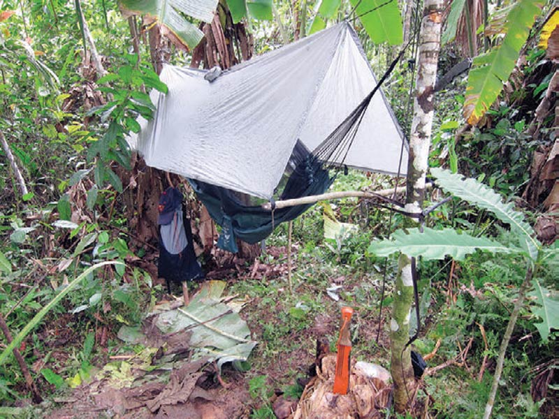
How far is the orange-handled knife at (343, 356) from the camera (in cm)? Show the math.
Opposite edges: (348, 307), (340, 394)
True span parallel to the image plane ≈ 28.7 cm
Apparent span = sqrt((348 - 340)^2 + (394 - 307)^2) = 87 px
Focal length ≈ 350 px
Distance = focal length * true span / apparent span = 350 * 28.7 / 87 = 115.5 cm
